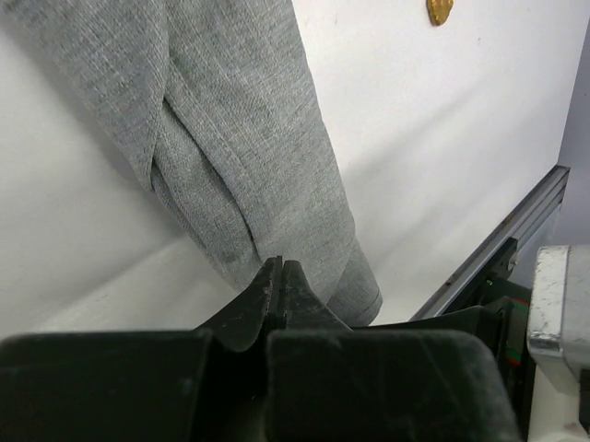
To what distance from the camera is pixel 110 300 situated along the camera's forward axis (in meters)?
0.154

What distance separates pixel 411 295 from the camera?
0.356 meters

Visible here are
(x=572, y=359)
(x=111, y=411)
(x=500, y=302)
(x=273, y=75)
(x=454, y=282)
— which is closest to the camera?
(x=111, y=411)

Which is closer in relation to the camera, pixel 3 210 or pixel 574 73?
pixel 3 210

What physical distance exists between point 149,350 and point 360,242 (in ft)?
0.794

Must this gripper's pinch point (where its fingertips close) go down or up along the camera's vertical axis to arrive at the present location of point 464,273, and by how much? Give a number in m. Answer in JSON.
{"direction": "down", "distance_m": 0.041}

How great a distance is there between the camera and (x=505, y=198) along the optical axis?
45.5 cm

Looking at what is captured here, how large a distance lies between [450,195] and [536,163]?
243 mm

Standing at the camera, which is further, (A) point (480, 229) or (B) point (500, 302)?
(A) point (480, 229)

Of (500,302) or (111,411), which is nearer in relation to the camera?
(111,411)

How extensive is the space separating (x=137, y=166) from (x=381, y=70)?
164 mm

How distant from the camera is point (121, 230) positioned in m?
0.148

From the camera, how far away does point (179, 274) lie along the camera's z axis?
0.173 m

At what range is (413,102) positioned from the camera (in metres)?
0.257

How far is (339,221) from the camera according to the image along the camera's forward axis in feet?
0.681

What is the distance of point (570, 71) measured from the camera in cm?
46.7

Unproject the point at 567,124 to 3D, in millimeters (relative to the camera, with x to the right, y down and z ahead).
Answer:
(417, -157, 551)

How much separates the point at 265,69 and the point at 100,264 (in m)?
0.103

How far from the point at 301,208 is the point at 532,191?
1.629 ft

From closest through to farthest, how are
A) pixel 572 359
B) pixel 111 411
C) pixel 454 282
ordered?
pixel 111 411 → pixel 572 359 → pixel 454 282

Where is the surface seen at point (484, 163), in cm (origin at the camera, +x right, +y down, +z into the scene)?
(19.6, -6.6, 37.6)

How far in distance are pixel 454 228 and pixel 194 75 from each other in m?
0.328

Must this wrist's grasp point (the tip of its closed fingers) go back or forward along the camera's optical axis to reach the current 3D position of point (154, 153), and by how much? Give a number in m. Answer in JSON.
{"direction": "back", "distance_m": 0.025}

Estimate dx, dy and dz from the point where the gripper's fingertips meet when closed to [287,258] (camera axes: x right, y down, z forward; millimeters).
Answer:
(0, 1, 40)

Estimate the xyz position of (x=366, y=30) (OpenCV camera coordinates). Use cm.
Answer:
(3.9, -11.1, 20.4)

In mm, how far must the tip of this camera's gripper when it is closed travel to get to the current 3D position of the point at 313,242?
55

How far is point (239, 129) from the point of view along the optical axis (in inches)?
5.48
